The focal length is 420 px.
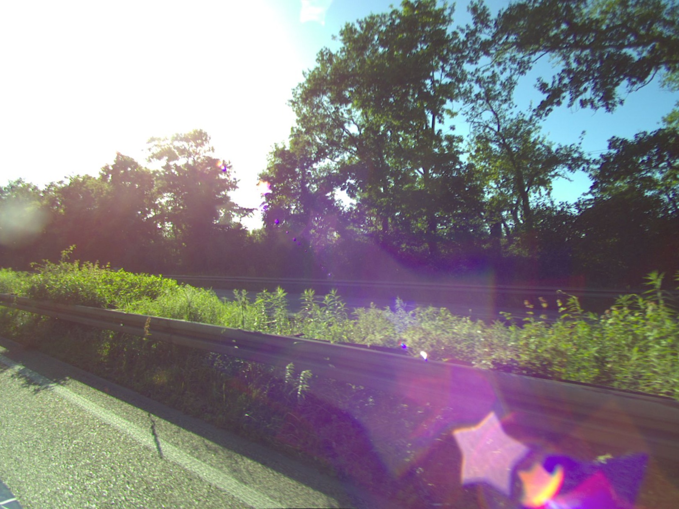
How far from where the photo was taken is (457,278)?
69.6ft

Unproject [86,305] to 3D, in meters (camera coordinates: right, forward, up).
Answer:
(-4.44, 7.15, -0.87)

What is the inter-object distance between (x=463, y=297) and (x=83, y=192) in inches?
1916

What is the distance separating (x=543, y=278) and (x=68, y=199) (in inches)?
2174

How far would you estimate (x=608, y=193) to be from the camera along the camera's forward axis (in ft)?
55.4

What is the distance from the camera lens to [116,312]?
8.07 metres

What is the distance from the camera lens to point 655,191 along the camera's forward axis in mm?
16961

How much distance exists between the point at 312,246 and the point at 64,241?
32.5 m

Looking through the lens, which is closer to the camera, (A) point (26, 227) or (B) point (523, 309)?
(B) point (523, 309)

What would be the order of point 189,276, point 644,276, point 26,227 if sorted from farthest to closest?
point 26,227 > point 189,276 > point 644,276

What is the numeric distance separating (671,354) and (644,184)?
11099 millimetres

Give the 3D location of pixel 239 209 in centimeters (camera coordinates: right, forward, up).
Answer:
(-876, 3648, 382)

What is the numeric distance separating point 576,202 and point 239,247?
21960 mm

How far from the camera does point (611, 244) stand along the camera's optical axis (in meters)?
18.4

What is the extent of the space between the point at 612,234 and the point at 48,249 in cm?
5714

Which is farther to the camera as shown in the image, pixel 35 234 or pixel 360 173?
pixel 35 234

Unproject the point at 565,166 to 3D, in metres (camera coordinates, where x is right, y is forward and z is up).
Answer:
(8.91, 17.40, 3.39)

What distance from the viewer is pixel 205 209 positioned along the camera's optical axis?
1379 inches

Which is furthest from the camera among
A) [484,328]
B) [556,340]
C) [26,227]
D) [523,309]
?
[26,227]

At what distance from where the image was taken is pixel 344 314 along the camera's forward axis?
14.4 m

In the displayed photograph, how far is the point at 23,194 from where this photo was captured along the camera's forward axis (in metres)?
59.9

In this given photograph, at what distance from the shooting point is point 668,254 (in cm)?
1651

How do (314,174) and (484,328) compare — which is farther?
(314,174)
